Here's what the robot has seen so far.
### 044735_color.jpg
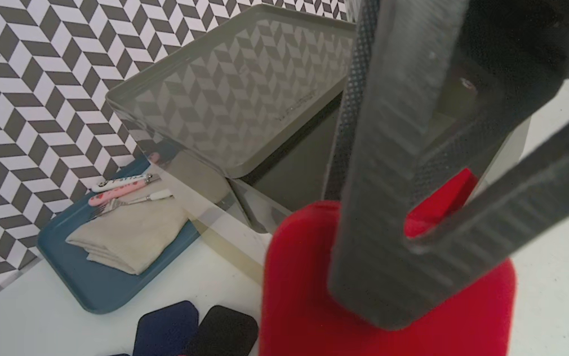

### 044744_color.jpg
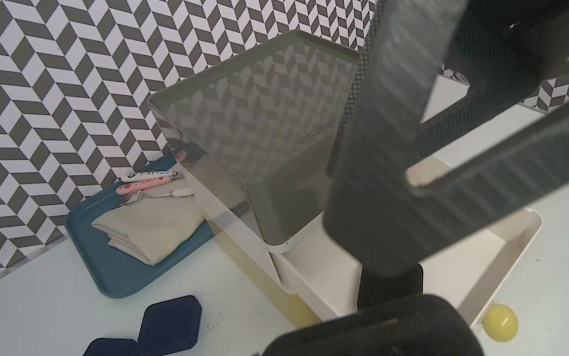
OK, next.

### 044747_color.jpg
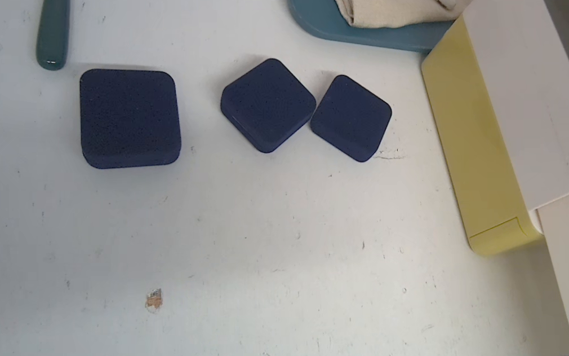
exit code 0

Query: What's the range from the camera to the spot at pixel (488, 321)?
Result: The depth is 0.305 meters.
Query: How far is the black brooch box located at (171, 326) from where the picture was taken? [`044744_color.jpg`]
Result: It's 0.468 meters away.
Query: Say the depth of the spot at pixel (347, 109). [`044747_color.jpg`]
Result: That's 0.322 meters.
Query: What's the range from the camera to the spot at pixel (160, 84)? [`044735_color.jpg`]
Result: Roughly 0.381 meters.
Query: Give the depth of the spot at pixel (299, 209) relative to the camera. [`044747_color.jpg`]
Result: I'd estimate 0.301 meters.
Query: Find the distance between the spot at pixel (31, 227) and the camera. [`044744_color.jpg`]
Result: The depth is 0.646 meters.
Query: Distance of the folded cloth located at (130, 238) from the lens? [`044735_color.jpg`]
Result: It's 0.525 meters away.
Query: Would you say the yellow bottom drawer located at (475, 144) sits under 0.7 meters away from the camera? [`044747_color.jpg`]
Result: Yes
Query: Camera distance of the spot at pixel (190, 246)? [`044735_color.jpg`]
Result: Somewhere near 0.535 meters.
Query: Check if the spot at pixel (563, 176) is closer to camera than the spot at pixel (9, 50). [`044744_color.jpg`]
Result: Yes
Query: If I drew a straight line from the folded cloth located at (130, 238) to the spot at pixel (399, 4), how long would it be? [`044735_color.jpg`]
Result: Around 0.524 meters.
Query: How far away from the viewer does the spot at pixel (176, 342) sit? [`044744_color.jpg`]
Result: 0.460 meters, roughly.
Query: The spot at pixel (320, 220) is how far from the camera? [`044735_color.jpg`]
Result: I'd say 0.074 meters.
